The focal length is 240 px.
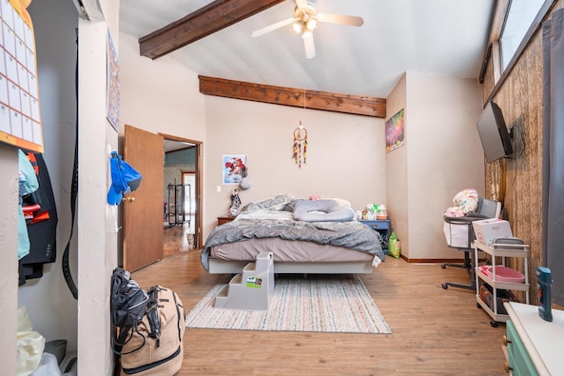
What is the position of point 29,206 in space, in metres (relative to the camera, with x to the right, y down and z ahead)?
(-1.13, 0.08, 1.12)

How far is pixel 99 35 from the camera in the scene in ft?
3.80

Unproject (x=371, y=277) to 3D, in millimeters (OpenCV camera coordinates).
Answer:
(1043, 1042, 2726)

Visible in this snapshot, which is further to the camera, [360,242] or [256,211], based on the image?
[256,211]

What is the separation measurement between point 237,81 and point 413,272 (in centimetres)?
408

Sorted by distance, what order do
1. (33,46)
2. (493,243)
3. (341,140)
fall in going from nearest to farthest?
(33,46) < (493,243) < (341,140)

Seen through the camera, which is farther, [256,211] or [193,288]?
[256,211]

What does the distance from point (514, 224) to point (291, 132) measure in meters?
3.27

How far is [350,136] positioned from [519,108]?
7.93 feet

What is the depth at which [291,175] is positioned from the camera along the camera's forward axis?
4.36m

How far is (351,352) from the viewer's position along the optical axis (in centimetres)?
146

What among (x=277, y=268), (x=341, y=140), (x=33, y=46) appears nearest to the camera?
(x=33, y=46)

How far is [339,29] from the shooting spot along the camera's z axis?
9.05 ft

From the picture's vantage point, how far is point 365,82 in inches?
144

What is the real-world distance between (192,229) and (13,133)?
21.5 ft

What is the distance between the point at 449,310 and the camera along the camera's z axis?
192 cm

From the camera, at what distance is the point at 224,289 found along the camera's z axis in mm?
2307

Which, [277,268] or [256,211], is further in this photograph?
[256,211]

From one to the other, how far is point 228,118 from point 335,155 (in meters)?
2.06

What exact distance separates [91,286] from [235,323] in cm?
105

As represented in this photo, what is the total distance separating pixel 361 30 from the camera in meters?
2.75

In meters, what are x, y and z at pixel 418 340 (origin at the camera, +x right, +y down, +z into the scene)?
(0.92, 1.03, 1.56)

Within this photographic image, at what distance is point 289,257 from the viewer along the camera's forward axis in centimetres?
226
